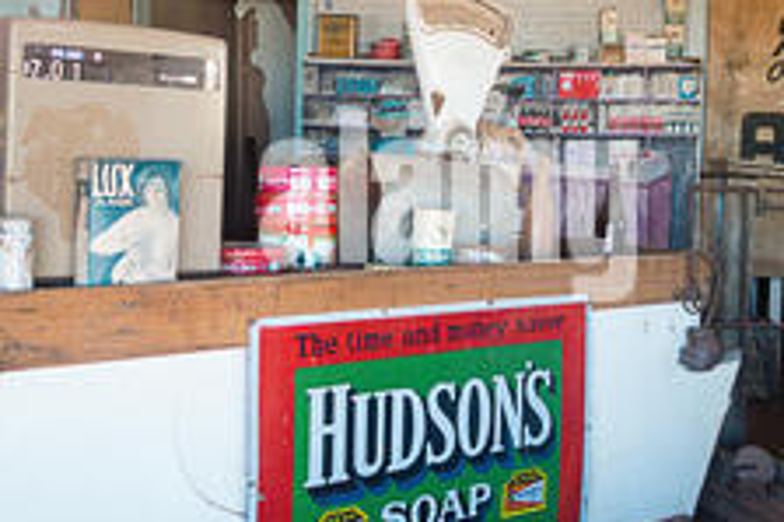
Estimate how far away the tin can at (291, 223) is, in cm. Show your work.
Edges: (296, 164), (296, 269)
Real span ≈ 22.2 cm
Span in the image = 269 - 164 = 105 px
Focal length ≈ 1020 px
Depth = focal length × real span / span in the image = 1020 × 22.2 / 105 = 215.7 cm
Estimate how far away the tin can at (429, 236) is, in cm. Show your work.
Edges: (432, 208), (432, 265)
Real span ≈ 12.8 cm
Span in the image = 265 - 208 = 57 px
Depth = focal length × real span / span in the image = 1020 × 12.8 / 57 = 229.1 cm
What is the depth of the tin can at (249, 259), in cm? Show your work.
Edges: (221, 259), (284, 259)
Real span ≈ 12.8 cm
Span in the image = 284 - 221 = 63 px
Depth = focal length × real span / span in the image = 1020 × 12.8 / 63 = 207.2 cm
